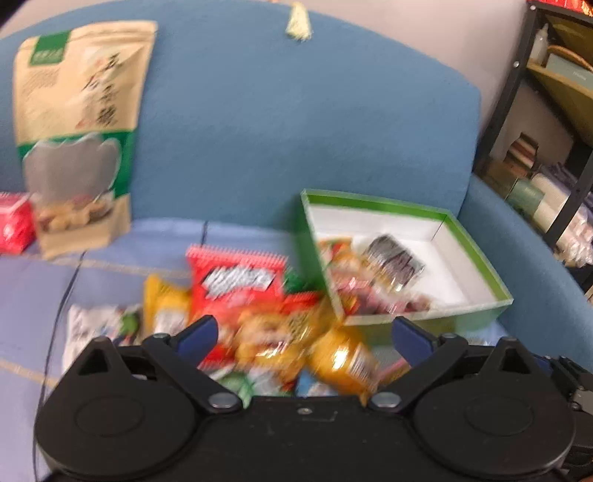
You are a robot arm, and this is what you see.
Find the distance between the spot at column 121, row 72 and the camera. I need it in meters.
Roughly 0.210 meters.
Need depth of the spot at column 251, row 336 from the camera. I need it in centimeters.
Roughly 19.7 centimeters.
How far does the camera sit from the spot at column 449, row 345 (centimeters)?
Roughly 8.3 centimeters.
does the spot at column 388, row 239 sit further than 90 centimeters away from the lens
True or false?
False.
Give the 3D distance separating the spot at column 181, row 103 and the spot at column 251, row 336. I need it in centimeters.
Roughly 28.3 centimeters.
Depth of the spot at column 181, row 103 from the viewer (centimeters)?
Roughly 27.8 centimeters.
